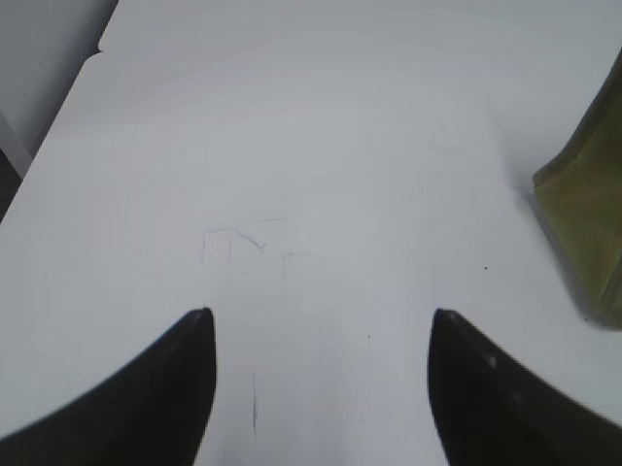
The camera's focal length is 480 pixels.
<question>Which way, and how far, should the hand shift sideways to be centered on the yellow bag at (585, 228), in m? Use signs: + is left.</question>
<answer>-0.217</answer>
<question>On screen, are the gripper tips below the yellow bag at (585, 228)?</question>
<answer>yes</answer>
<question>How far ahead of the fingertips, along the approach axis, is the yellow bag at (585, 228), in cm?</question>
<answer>25.9</answer>
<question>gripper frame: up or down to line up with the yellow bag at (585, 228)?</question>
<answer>down</answer>
